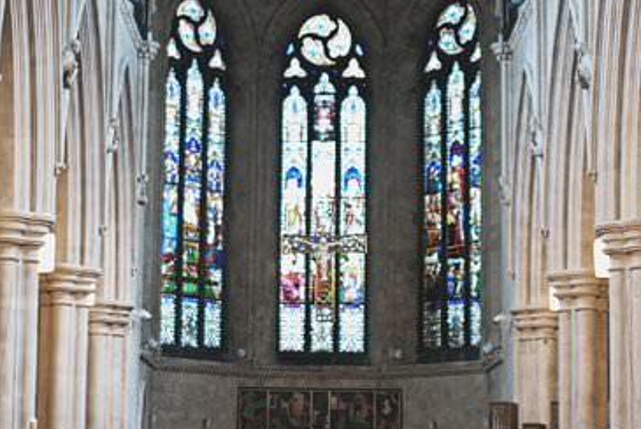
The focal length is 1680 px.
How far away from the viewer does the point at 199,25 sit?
36865 millimetres

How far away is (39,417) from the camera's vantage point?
78.0 feet

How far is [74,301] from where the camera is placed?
24.3 metres

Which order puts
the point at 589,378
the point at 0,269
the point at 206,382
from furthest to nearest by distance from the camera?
1. the point at 206,382
2. the point at 589,378
3. the point at 0,269

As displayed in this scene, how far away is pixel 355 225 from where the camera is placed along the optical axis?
3716cm

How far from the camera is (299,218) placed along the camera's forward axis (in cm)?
3718

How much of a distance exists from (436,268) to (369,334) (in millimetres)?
2087

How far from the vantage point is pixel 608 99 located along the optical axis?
21.1 m

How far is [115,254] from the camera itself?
28496mm

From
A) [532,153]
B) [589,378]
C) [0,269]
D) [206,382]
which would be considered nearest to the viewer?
[0,269]

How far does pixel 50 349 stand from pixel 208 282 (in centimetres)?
1255

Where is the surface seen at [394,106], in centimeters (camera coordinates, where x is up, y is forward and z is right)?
(239, 3714, 163)

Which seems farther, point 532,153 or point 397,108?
point 397,108

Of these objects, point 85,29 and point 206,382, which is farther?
point 206,382

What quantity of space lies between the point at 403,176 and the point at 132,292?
9557 millimetres

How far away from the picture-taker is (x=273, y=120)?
37285 millimetres

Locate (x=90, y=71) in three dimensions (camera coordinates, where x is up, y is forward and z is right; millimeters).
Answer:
(2116, 24911, -3405)

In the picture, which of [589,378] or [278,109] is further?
[278,109]

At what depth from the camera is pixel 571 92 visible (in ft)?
81.8

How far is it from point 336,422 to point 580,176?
40.0 feet

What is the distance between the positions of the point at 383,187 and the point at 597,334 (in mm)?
13385

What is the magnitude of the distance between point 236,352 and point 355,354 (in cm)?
265

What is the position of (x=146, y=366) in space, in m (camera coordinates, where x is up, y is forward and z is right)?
(-3.04, 33.49, -3.48)
